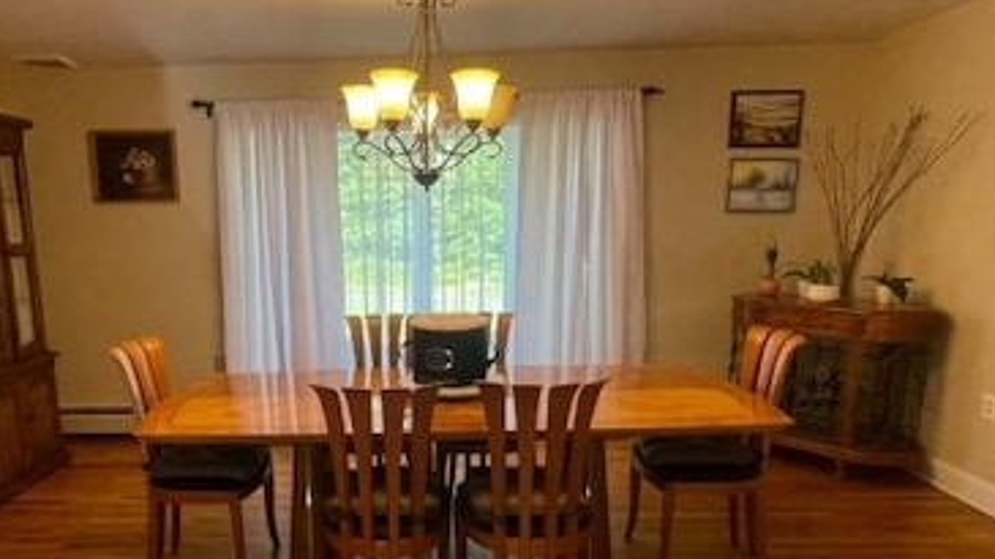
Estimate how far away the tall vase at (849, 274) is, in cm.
398.8
